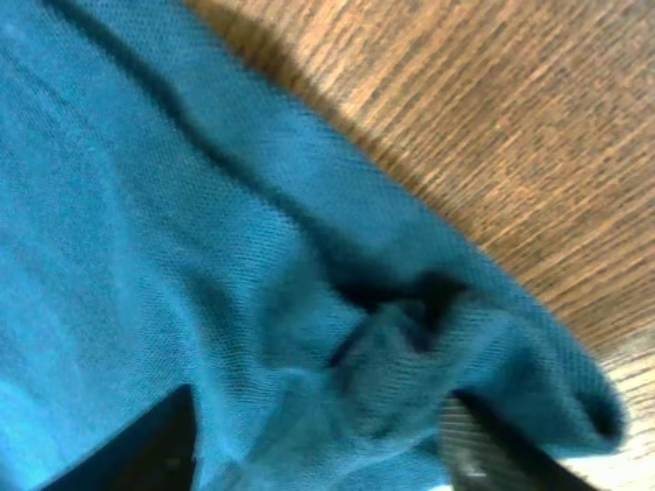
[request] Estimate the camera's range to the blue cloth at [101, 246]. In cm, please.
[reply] I'd estimate 10.5 cm.
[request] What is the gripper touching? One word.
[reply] Fabric
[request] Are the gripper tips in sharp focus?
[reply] No, the gripper tips at the bottom edge look blurry.
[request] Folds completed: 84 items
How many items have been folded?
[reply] 84 items have been folded.
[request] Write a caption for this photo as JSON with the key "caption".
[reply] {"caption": "A robot gripper over crumpled blue fabric on a wood-grain surface"}
